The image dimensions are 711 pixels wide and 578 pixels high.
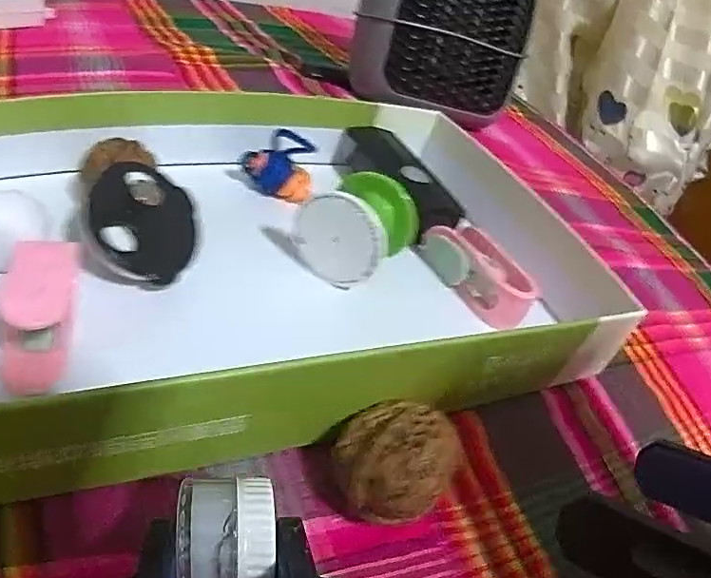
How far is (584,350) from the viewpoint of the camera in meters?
0.19

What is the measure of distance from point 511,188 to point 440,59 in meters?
0.14

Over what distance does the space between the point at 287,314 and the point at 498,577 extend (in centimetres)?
10.2

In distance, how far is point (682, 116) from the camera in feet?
2.57

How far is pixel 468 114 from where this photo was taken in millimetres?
377

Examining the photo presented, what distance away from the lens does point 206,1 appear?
1.668ft

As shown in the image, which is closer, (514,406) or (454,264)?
(514,406)

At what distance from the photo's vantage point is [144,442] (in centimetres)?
11.4

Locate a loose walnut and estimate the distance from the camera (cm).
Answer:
[395, 462], 12.7 cm

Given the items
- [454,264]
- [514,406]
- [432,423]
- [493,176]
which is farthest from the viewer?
[493,176]

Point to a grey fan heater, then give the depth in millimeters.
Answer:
(443, 23), 332 millimeters

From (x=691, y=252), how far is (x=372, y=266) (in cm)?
34.0

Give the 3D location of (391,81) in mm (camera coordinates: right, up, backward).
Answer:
(26, 129, -349)

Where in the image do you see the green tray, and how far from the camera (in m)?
(72, 446), 0.103 m

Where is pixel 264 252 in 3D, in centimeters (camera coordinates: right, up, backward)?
(-3.2, 1.3, -20.7)

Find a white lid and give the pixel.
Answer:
(226,543)

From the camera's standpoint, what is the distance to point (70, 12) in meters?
0.40

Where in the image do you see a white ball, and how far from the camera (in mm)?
(3,227), 149 mm

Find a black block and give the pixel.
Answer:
(400, 170)

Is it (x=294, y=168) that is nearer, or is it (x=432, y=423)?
(x=432, y=423)

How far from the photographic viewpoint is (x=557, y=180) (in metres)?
0.39

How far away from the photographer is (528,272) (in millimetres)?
250

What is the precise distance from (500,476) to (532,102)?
76.2 centimetres
